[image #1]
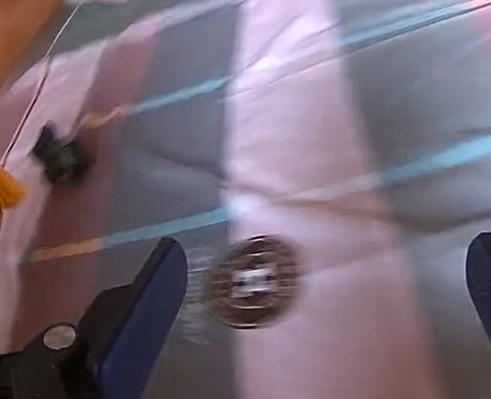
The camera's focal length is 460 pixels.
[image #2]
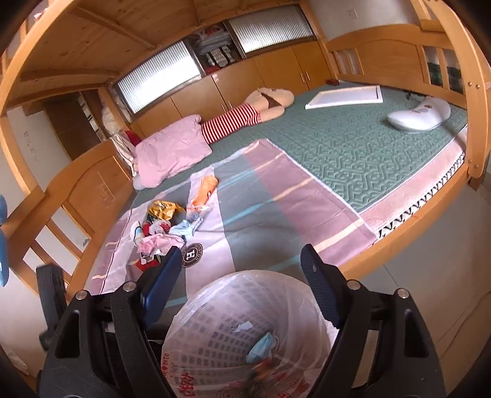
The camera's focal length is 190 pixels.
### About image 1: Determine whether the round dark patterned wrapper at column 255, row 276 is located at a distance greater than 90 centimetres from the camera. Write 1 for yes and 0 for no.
0

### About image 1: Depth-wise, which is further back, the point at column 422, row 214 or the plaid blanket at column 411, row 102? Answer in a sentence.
Looking at the point at column 422, row 214 and the plaid blanket at column 411, row 102, the one further back is the plaid blanket at column 411, row 102.

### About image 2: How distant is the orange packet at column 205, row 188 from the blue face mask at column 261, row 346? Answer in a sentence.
The straight-line distance between the blue face mask at column 261, row 346 and the orange packet at column 205, row 188 is 52.6 centimetres.

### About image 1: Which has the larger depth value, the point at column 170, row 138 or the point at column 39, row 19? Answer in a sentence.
In terms of distance to the camera, between the point at column 170, row 138 and the point at column 39, row 19 the larger belongs to the point at column 39, row 19.

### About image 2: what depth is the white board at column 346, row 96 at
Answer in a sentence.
The camera's distance to the white board at column 346, row 96 comes out to 96.1 centimetres.

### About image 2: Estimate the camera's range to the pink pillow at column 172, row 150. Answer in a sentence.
The pink pillow at column 172, row 150 lies at roughly 109.6 centimetres from the camera.

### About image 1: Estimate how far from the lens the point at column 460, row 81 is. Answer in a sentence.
The camera depth at the point at column 460, row 81 is 38.1 centimetres.

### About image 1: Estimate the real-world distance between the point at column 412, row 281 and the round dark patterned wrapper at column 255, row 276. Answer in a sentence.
In the real scene, the point at column 412, row 281 and the round dark patterned wrapper at column 255, row 276 are separated by 12.2 centimetres, point to point.

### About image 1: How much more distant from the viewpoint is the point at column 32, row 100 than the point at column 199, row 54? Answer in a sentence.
The point at column 32, row 100 sits deeper in the scene than the point at column 199, row 54, by 16.6 centimetres.

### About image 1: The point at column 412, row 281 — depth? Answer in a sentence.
From where the picture was taken, the point at column 412, row 281 is about 30.0 centimetres away.

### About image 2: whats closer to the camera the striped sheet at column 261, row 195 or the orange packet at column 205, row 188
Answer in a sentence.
The striped sheet at column 261, row 195 and the orange packet at column 205, row 188 differ in depth, and the closer of them is the striped sheet.

